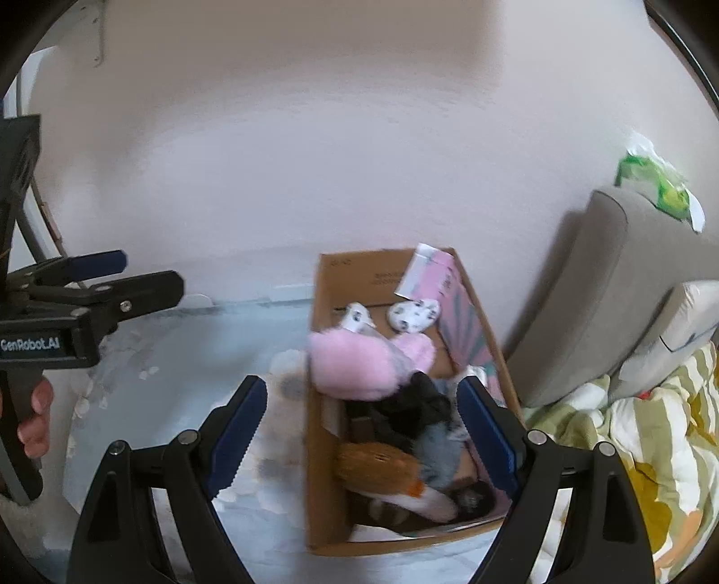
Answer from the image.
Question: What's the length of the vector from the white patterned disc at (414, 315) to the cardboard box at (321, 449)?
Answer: The segment joining the white patterned disc at (414, 315) and the cardboard box at (321, 449) has a length of 208 mm.

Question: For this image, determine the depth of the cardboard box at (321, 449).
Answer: The estimated depth of the cardboard box at (321, 449) from the camera is 182 mm.

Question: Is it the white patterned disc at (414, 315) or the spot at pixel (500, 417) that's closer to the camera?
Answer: Between the white patterned disc at (414, 315) and the spot at pixel (500, 417), the one that comes first in depth is the spot at pixel (500, 417).

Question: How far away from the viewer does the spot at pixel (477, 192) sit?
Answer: From the lens, the spot at pixel (477, 192) is about 329 mm away.

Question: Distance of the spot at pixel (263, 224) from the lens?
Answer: The distance from the camera to the spot at pixel (263, 224) is 331 mm.

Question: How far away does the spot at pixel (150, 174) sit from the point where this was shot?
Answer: The range from the camera to the spot at pixel (150, 174) is 244 mm.

